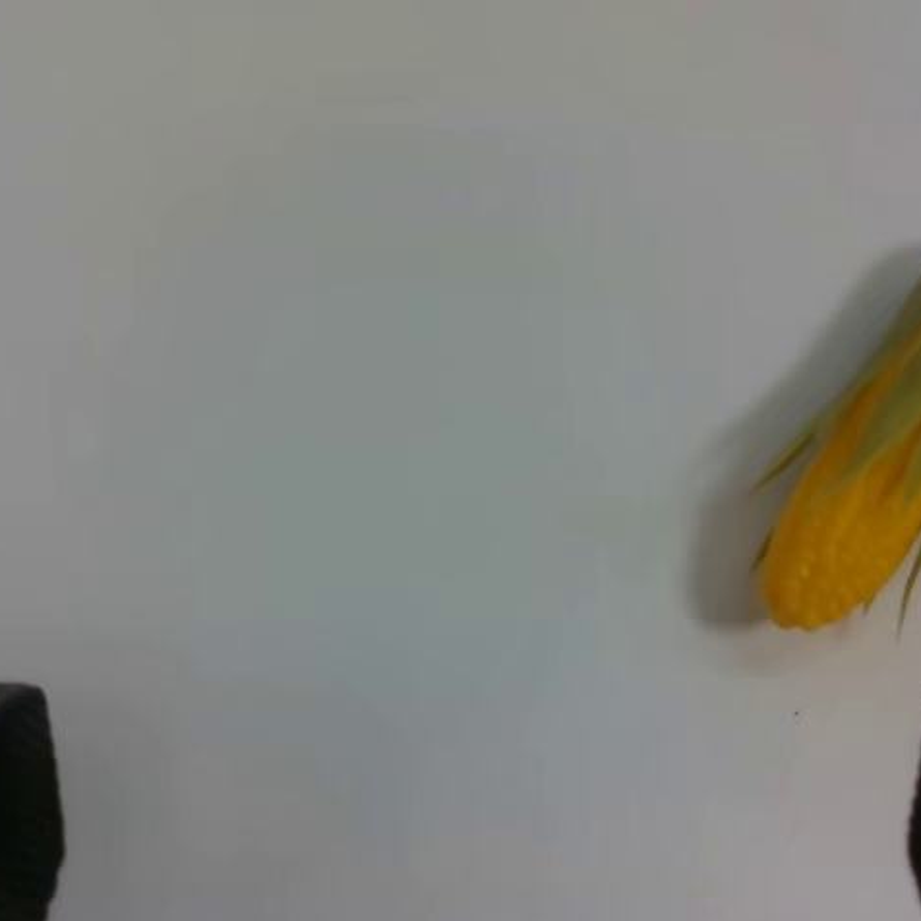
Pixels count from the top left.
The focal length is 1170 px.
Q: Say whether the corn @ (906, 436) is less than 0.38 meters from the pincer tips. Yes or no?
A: Yes
